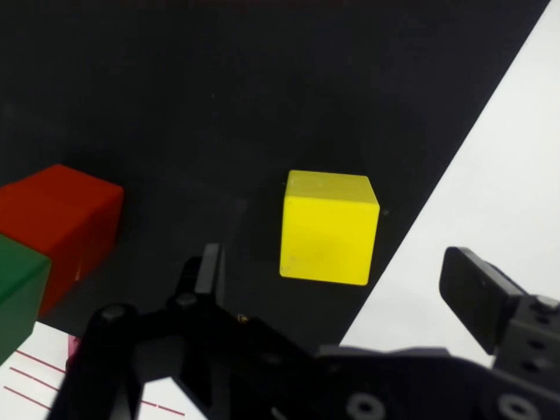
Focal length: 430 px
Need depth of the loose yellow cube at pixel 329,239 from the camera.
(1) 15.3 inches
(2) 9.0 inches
2

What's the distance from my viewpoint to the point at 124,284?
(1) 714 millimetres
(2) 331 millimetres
2

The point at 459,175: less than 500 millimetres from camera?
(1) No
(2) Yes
2

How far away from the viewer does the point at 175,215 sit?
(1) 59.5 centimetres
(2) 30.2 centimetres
2

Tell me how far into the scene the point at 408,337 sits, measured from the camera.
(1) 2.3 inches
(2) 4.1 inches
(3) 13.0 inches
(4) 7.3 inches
3

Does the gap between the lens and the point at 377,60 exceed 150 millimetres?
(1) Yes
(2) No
1

